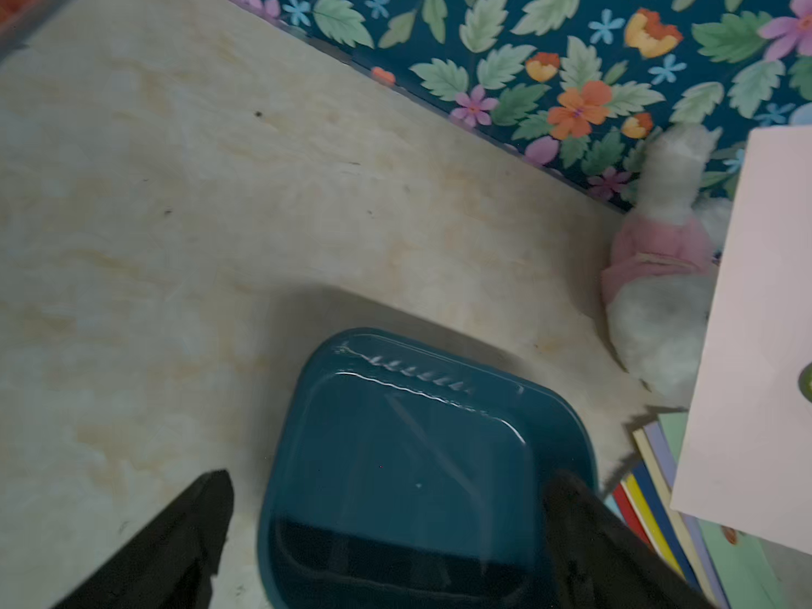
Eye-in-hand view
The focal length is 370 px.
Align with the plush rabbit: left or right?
Right
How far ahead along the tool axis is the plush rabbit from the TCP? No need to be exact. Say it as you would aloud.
Two hundred seventy-three millimetres
